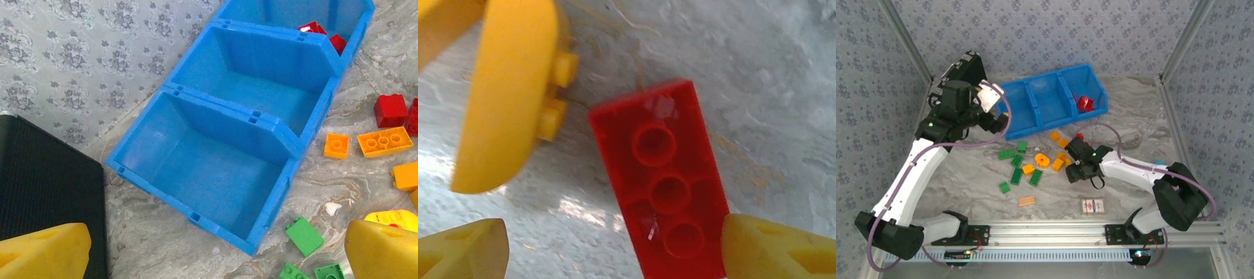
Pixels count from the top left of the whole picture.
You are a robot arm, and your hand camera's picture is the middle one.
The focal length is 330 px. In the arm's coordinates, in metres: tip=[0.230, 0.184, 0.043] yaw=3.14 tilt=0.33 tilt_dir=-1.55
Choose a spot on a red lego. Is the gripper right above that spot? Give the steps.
Red lego: at (665, 183)
Where the gripper would land: (615, 216)
Error right in the image ~ 0.016 m
Error up in the image ~ 0.011 m
Image right, in the arm's axes = (cos(yaw), sin(yaw)) = (cos(3.14), sin(3.14)) = (-1.000, 0.002)
Image up, in the arm's axes = (-sin(yaw), cos(yaw)) = (-0.002, -1.000)
Move = error right * image right + error up * image up = 0.016 * (-1.000, 0.002) + 0.011 * (-0.002, -1.000) = (-0.016, -0.011) m
Goal = tip + move = (0.230, 0.184) + (-0.016, -0.011) = (0.214, 0.173) m
Length of the move = sqrt((-0.016)**2 + (-0.011)**2) = 0.019 m
Lined up (within 0.02 m)? 0.019 < 0.02, so yes
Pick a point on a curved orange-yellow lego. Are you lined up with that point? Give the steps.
Curved orange-yellow lego: at (504, 82)
Where the gripper would land: (615, 216)
Error right in the image ~ -0.027 m
Error up in the image ~ 0.043 m
Image right, in the arm's axes = (cos(yaw), sin(yaw)) = (cos(3.14), sin(3.14)) = (-1.000, 0.002)
Image up, in the arm's axes = (-sin(yaw), cos(yaw)) = (-0.002, -1.000)
Move = error right * image right + error up * image up = -0.027 * (-1.000, 0.002) + 0.043 * (-0.002, -1.000) = (0.027, -0.043) m
Goal = tip + move = (0.230, 0.184) + (0.027, -0.043) = (0.257, 0.141) m
Length of the move = sqrt(0.027**2 + (-0.043)**2) = 0.051 m
Lined up (within 0.02 m)? 0.051 >= 0.02, so no
